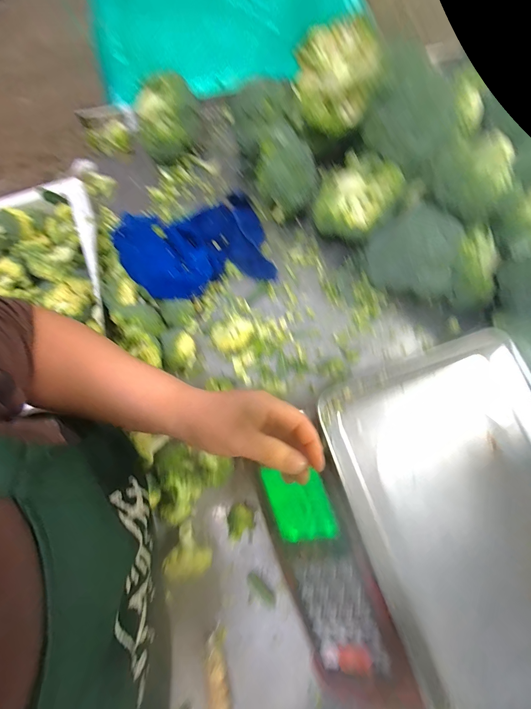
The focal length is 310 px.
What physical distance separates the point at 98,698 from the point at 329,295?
0.506m

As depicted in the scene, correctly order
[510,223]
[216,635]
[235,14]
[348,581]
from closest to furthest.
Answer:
[348,581], [216,635], [510,223], [235,14]

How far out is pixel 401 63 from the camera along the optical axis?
0.425 metres

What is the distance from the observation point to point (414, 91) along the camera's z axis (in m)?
0.435

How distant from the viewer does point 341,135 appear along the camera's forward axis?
0.492m

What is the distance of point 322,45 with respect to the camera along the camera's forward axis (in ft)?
1.457

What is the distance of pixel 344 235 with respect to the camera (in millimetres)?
497

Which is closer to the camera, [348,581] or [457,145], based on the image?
[348,581]

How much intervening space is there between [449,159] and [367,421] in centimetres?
39.2

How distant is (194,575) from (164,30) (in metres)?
1.112

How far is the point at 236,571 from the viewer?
41.4 centimetres

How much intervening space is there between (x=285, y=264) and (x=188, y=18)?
0.725 meters

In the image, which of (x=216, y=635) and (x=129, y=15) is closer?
(x=216, y=635)

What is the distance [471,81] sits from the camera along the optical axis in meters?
0.547

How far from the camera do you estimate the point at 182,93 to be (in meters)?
0.531

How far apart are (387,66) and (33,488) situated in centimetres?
61.4

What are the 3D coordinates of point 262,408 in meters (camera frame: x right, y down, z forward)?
(-0.002, 0.046, 0.263)

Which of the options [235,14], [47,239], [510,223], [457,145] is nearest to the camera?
[457,145]

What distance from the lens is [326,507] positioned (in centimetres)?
35.2

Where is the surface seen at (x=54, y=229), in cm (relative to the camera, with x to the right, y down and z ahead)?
(-44.0, -26.1, 64.9)

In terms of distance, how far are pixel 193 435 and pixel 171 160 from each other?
525 mm

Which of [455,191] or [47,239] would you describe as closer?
[455,191]

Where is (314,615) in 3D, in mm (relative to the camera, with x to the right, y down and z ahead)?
(57, 306, 363)
